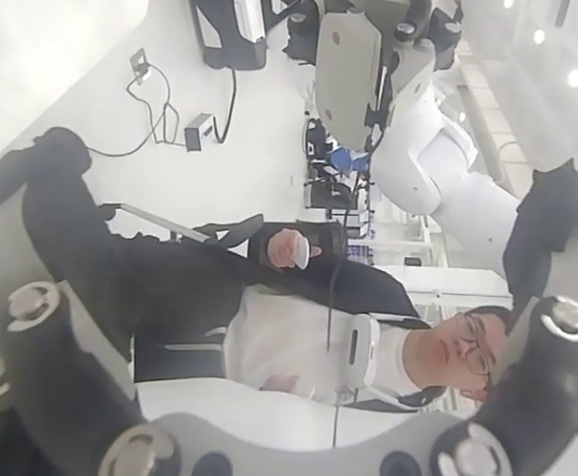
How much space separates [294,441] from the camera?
1.283 feet

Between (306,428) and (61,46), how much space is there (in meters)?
0.401

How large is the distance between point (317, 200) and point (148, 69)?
3.703 m

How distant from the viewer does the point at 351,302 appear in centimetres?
118.4

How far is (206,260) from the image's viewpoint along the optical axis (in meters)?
1.115

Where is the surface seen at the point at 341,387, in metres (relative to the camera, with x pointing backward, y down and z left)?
(-1.075, 0.325, -0.128)

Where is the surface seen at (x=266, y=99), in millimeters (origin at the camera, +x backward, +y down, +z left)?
(-3630, -1209, 181)

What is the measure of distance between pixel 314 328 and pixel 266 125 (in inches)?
113.24

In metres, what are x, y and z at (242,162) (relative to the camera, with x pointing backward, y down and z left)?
(-3.188, -0.577, 0.324)

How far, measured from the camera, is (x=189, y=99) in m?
2.265

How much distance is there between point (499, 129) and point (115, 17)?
6.205 m

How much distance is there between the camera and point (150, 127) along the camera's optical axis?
192.0cm

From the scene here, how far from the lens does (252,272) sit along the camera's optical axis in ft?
3.852

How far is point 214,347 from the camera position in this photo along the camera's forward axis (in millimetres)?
1108

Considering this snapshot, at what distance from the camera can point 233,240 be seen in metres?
1.197

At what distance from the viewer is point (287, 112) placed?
4357mm
